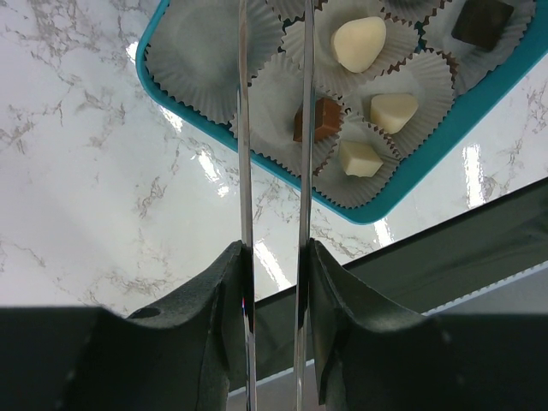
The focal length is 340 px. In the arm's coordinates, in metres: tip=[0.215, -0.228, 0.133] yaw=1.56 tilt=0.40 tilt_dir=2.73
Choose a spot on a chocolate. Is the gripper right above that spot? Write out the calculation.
Chocolate: pixel (482, 21)
Spot straight below the gripper: (250, 152)
Error right in the picture ≈ 0.152 m
Error up in the picture ≈ 0.087 m
Picture right, in the arm's axes = (cos(yaw), sin(yaw)) = (cos(1.56), sin(1.56)) = (0.011, 1.000)
Picture up, in the arm's axes = (-sin(yaw), cos(yaw)) = (-1.000, 0.011)
Move = error right · picture right + error up · picture up = 0.152 · (0.011, 1.000) + 0.087 · (-1.000, 0.011) = (-0.085, 0.153) m
Goal = tip + move = (0.215, -0.228) + (-0.085, 0.153) = (0.130, -0.075) m
Distance to move = √((-0.085)² + 0.153²) = 0.175 m
Lined up (within 0.02 m)? 0.175 ≥ 0.02, so no
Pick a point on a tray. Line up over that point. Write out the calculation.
Tray: pixel (476, 103)
Spot straight below the gripper: (250, 152)
Error right in the picture ≈ 0.145 m
Error up in the picture ≈ 0.041 m
Picture right, in the arm's axes = (cos(yaw), sin(yaw)) = (cos(1.56), sin(1.56)) = (0.011, 1.000)
Picture up, in the arm's axes = (-sin(yaw), cos(yaw)) = (-1.000, 0.011)
Move = error right · picture right + error up · picture up = 0.145 · (0.011, 1.000) + 0.041 · (-1.000, 0.011) = (-0.039, 0.145) m
Goal = tip + move = (0.215, -0.228) + (-0.039, 0.145) = (0.176, -0.083) m
Distance to move = √((-0.039)² + 0.145²) = 0.150 m
Already lined up (within 0.02 m)? 0.150 ≥ 0.02, so no
